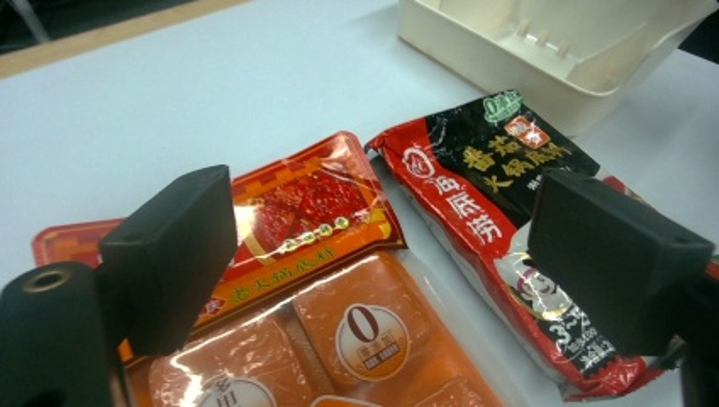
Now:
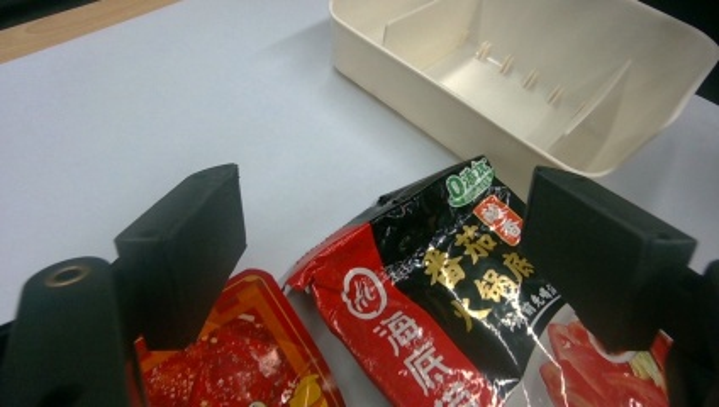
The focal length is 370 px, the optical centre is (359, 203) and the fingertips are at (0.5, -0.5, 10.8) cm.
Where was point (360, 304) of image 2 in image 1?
[415, 170]
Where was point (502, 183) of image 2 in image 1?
[529, 109]
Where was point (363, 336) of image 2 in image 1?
[417, 184]
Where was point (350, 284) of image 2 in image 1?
[408, 156]
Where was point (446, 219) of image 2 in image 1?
[482, 129]
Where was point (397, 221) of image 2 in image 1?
[444, 122]
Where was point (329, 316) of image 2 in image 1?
[395, 167]
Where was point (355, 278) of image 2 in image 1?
[411, 154]
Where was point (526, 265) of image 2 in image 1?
[543, 157]
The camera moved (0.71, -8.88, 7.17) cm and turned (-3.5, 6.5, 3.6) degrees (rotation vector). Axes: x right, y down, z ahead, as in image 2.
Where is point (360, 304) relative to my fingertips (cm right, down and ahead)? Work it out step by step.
In image 1: (415, 170)
Lens distortion: small
With the camera's turn undone = (415, 170) rotated by (3.5, -6.5, -3.6) degrees = (370, 145)
Parallax in y = 145 - 304 = -159 px
Pixels from centre = 145 - 203 = -58 px
Depth = (focal length * move down - pixels from centre * move ahead) / parallax = (370 * (-8.88) - (-58) * 7.17) / (-159) = (-3285.6 - (-415.86)) / (-159) = -2869.74 / (-159) = 18.0 cm
Right of the camera = (x - centre x) * depth / focal length = (360 - 359) * 18.0 / 370 = 0.0 cm
Down from the camera = (y - centre y) * depth / focal length = (304 - 203) * 18.0 / 370 = 4.9 cm
From the fingertips = (right, down, depth) - fingertips = (0.0, 4.9, 18.0) - (0.5, -0.5, 10.8) = (-0.5, 5.4, 7.2) cm
Between the fingers? no
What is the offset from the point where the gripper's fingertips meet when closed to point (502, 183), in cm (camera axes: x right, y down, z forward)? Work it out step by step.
In image 1: (529, 109)
Lens distortion: small
With the camera's turn undone = (529, 109) rotated by (3.5, -6.5, -3.6) degrees = (476, 80)
Parallax in y = 80 - 183 = -103 px
Pixels from centre = 80 - 203 = -123 px
Depth = (focal length * move down - pixels from centre * move ahead) / parallax = (370 * (-8.88) - (-123) * 7.17) / (-103) = (-3285.6 - (-881.91)) / (-103) = -2403.69 / (-103) = 23.3 cm
Right of the camera = (x - centre x) * depth / focal length = (502 - 359) * 23.3 / 370 = 9.0 cm
Down from the camera = (y - centre y) * depth / focal length = (183 - 203) * 23.3 / 370 = -1.3 cm
From the fingertips = (right, down, depth) - fingertips = (9.0, -1.3, 23.3) - (0.5, -0.5, 10.8) = (8.5, -0.8, 12.5) cm
Between the fingers? no
